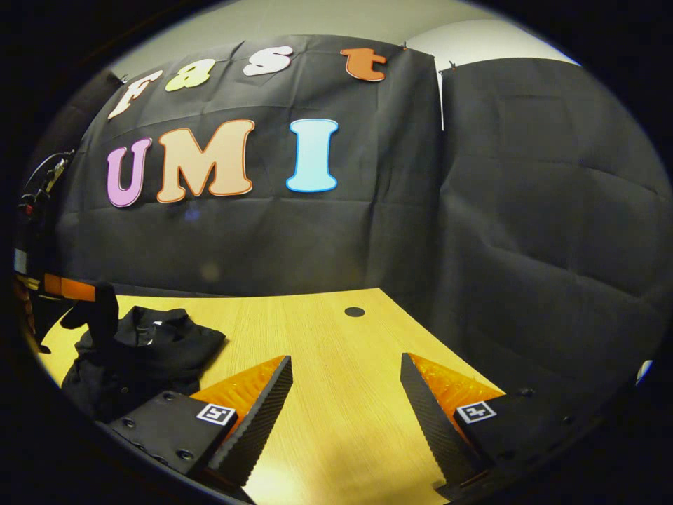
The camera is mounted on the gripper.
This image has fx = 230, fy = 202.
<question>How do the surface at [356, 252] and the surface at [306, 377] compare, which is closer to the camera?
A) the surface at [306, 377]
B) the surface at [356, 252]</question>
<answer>A) the surface at [306, 377]</answer>
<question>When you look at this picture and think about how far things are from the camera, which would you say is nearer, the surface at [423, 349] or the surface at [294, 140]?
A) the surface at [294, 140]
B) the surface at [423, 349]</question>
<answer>B) the surface at [423, 349]</answer>
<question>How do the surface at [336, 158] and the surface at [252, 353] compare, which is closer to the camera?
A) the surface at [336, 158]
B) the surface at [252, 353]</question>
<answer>B) the surface at [252, 353]</answer>
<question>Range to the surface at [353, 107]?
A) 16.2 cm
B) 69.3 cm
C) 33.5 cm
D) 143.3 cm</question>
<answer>B) 69.3 cm</answer>
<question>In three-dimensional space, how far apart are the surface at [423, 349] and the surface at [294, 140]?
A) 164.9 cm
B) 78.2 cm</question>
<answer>B) 78.2 cm</answer>
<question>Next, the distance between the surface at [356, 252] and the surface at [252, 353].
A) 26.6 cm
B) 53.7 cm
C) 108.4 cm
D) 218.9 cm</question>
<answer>B) 53.7 cm</answer>
